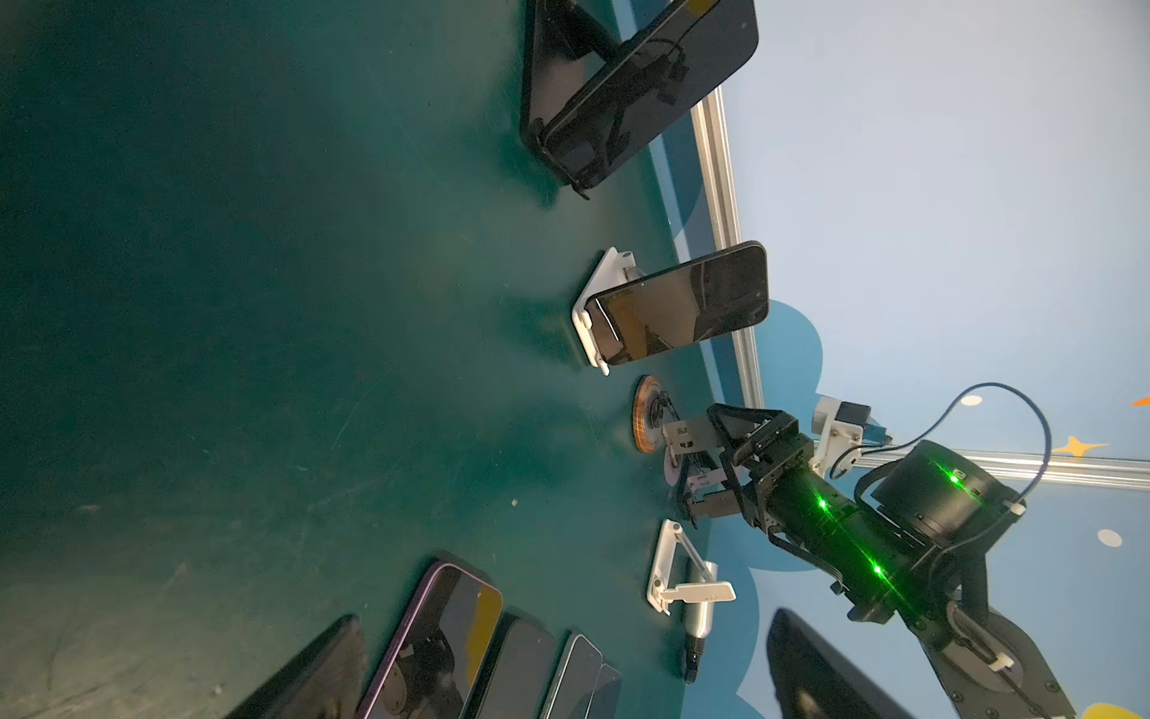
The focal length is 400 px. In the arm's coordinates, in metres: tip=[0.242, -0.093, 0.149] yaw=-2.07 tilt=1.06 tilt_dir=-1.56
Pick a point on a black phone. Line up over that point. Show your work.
Black phone: at (521, 667)
Where the gripper would land: (280, 526)
Error right in the picture ≈ 0.154 m
Error up in the picture ≈ -0.141 m
Picture right, in the arm's axes = (cos(yaw), sin(yaw)) = (cos(-2.07), sin(-2.07)) = (-0.479, -0.878)
Picture up, in the arm's axes = (-sin(yaw), cos(yaw)) = (0.878, -0.479)
Move = error right · picture right + error up · picture up = 0.154 · (-0.479, -0.878) + (-0.141) · (0.878, -0.479) = (-0.198, -0.068) m
Target = tip + move = (0.242, -0.093) + (-0.198, -0.068) = (0.044, -0.161) m
Distance to move = √((-0.198)² + (-0.068)²) = 0.209 m
Lined up before the move (within 0.02 m)? 0.209 ≥ 0.02, so no
